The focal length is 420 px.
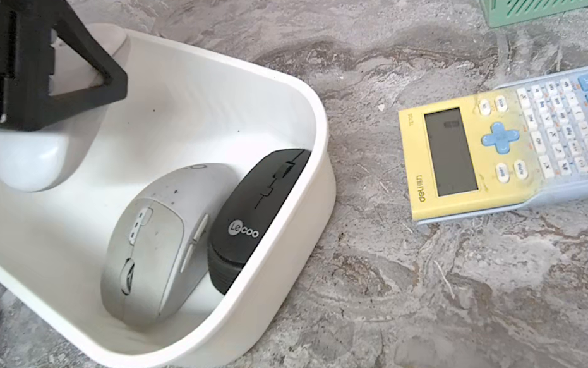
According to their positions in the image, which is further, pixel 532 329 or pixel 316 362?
pixel 316 362

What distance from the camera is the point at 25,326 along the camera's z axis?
32.4 cm

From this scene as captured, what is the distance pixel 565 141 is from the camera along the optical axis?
0.737 feet

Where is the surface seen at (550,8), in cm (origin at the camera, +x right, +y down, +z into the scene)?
(19.0, -12.1, 28.8)

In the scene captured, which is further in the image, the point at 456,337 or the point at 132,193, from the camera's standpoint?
the point at 132,193

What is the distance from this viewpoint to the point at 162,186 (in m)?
0.289

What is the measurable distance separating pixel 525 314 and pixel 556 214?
2.34 inches

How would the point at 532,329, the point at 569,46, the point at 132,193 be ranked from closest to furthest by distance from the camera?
the point at 532,329 < the point at 569,46 < the point at 132,193

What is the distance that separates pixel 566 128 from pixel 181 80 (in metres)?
0.265

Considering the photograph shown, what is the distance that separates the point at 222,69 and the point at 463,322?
0.206 m

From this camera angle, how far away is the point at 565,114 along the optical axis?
23.1 cm

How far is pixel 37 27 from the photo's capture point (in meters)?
0.205

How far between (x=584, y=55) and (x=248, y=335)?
27.6cm

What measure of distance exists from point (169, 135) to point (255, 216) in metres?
0.148

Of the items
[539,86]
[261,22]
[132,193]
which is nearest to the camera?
[539,86]

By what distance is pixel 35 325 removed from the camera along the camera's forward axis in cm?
32.2

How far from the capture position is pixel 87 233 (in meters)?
0.347

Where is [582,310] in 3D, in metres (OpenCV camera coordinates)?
(0.148, 0.061, 0.194)

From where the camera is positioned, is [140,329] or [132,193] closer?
[140,329]

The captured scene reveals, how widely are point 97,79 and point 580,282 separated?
0.902 ft

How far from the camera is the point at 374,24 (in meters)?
0.355

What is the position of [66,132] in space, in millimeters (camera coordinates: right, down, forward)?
(-111, -24, 235)

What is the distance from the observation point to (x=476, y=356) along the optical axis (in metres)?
0.204
